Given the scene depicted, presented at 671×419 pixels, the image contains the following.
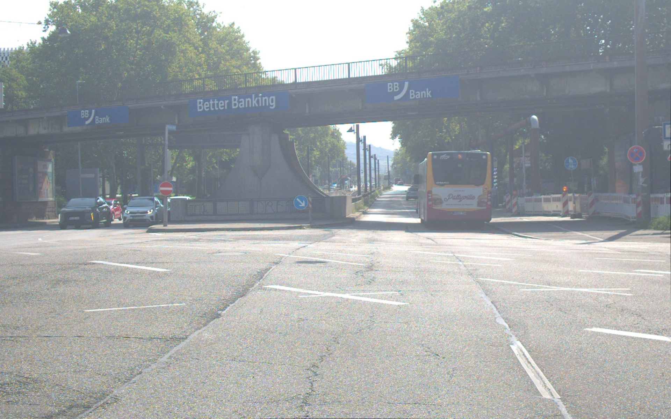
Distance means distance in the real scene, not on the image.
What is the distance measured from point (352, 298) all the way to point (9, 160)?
60.7 meters

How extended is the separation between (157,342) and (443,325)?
3041 millimetres

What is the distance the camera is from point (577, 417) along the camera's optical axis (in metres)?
7.88

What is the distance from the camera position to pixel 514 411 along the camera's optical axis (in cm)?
816

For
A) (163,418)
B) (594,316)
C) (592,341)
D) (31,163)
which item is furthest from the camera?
(31,163)

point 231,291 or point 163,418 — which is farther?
point 231,291

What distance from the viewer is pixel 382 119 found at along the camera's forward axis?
6509 cm

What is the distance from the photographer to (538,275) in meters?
18.6

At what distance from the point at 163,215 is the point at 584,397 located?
50590 millimetres

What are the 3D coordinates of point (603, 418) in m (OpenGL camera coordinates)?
(1.79, -1.40, -7.93)

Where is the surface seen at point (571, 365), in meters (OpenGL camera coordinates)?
(2.01, -1.34, -10.13)

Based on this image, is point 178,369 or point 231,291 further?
point 231,291

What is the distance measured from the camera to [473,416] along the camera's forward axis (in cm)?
798

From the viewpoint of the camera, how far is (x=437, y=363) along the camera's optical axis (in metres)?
10.2

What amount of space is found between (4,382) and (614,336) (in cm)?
590

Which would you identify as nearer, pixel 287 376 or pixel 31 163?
pixel 287 376

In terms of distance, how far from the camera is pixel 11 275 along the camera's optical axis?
18.9m

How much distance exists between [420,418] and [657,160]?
3480 centimetres

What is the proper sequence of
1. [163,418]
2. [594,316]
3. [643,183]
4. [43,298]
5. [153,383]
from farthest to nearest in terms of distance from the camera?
[643,183], [43,298], [594,316], [153,383], [163,418]

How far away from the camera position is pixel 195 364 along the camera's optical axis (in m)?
10.1

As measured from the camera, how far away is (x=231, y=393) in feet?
29.2

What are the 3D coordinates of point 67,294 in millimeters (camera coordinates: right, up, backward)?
(-3535, -1176, -15955)

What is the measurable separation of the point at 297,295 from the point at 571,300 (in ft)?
11.5
